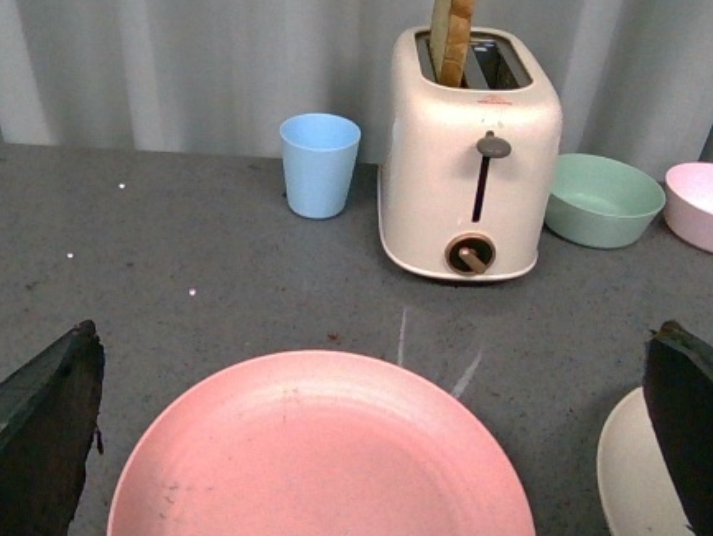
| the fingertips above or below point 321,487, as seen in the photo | above |
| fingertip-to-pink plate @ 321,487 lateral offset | 0.3 centimeters to the left |
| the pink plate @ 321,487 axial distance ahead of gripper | 18.1 centimeters |
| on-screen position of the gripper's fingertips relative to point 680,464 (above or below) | above |
